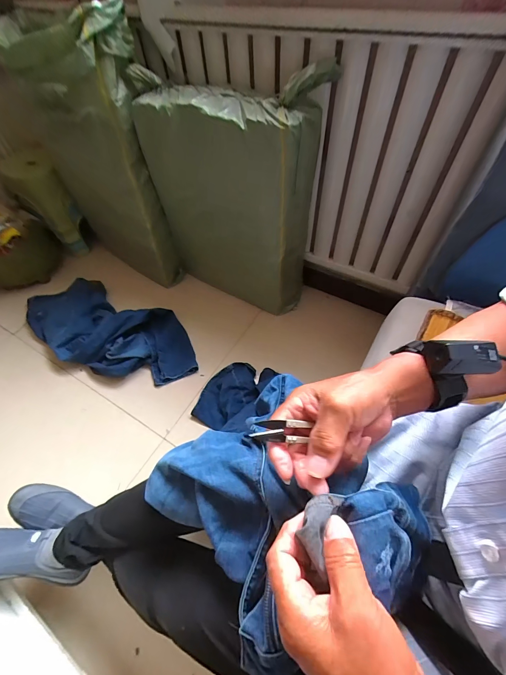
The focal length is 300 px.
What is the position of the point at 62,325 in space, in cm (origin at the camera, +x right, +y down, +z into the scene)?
(-72.6, -4.4, 112.3)

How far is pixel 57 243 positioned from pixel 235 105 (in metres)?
1.142

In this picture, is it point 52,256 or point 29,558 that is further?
point 52,256

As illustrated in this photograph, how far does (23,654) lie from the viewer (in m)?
0.548

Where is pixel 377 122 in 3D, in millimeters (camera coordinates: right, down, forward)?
(314, -542, 744)

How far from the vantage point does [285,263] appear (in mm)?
967

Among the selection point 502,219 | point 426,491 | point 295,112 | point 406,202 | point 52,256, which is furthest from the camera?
point 52,256

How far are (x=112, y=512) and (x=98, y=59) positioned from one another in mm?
1060

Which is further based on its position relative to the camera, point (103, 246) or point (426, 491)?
point (103, 246)

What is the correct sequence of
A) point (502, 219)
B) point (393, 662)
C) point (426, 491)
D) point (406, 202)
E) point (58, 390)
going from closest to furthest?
point (393, 662)
point (426, 491)
point (502, 219)
point (406, 202)
point (58, 390)

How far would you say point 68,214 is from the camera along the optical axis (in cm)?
134.2

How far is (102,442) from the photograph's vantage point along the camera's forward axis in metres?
0.973

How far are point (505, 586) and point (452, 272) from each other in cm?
54.6

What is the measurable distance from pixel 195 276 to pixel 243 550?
3.634 ft

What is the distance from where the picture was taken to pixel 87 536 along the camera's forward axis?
1.970ft

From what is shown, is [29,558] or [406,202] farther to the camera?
[406,202]

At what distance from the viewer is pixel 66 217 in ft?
4.435

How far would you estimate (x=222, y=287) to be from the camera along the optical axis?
1268 mm

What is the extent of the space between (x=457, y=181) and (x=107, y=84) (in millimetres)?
916

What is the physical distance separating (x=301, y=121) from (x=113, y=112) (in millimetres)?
533

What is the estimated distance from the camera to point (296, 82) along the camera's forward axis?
25.59 inches

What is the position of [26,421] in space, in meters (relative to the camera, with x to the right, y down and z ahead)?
(-0.840, 0.312, 1.098)

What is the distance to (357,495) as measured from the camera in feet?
0.869
